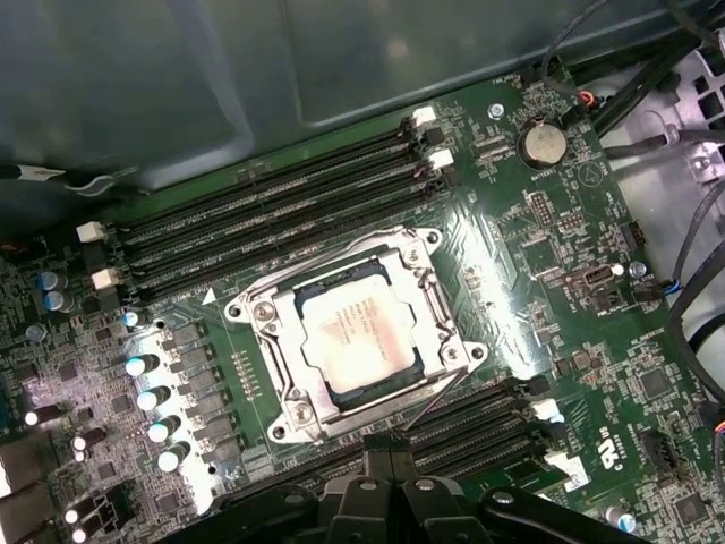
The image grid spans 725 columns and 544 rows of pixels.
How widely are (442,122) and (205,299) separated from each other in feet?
0.447

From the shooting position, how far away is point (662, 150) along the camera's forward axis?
235 mm

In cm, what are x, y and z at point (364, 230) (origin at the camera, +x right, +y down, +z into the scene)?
(0.2, -2.1, 20.4)

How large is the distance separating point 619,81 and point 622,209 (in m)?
0.077

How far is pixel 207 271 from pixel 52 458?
0.330ft

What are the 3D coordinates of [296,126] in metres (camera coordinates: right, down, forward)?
(-0.028, -0.065, 0.193)

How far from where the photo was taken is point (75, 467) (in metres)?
0.187

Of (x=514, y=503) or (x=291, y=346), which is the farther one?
(x=291, y=346)

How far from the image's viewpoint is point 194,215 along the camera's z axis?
19.9cm

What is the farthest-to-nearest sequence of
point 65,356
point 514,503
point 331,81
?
point 65,356 → point 331,81 → point 514,503

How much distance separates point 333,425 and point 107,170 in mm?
140

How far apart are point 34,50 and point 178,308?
112 mm

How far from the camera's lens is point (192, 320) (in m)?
0.195

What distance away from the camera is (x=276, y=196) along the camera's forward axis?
19.9 cm

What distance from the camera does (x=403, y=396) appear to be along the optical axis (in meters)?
0.197

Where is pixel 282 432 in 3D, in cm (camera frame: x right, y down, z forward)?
(-3.4, 6.8, 19.6)

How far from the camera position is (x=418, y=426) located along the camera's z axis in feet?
0.642

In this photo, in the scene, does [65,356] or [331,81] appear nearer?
[331,81]

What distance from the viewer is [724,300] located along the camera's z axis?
8.96 inches

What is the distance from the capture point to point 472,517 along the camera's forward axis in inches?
3.62

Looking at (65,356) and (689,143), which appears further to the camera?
(689,143)

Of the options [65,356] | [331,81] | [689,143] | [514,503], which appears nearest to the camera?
[514,503]
